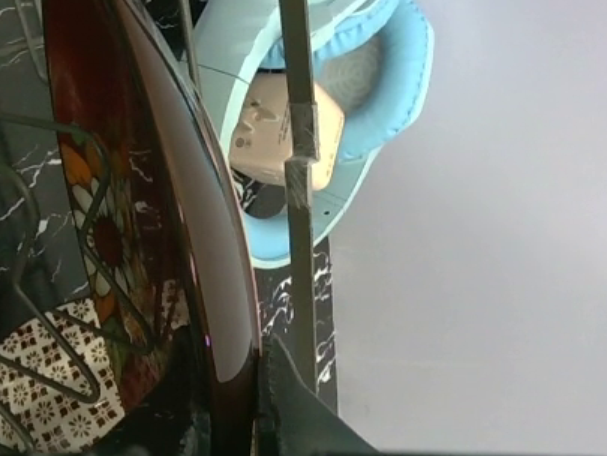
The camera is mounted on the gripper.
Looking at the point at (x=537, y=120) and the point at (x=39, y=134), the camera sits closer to the point at (x=39, y=134).
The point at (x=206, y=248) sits ten centimetres from the camera.
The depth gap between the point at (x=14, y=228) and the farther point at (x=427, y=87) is sixteen centimetres.
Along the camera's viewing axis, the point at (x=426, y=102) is forty-four centimetres out.
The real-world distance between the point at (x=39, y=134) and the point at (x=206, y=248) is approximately seventeen centimetres.
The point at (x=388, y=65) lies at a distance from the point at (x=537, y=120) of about eleven centimetres.
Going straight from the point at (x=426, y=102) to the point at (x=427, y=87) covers five centimetres.
